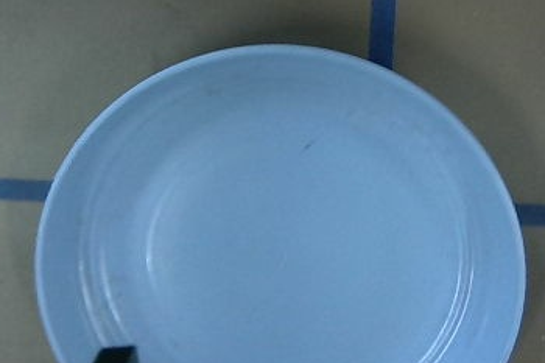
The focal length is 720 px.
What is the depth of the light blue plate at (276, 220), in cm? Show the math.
Real size ≈ 19.4 cm
Edges: (36, 257), (522, 257)
Size in the image = 522 − 36 = 486 px
Depth = focal length × real size / size in the image = 720 × 19.4 / 486 = 28.7 cm
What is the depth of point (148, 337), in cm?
31.2
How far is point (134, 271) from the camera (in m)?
0.30
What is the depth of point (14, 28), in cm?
28.8
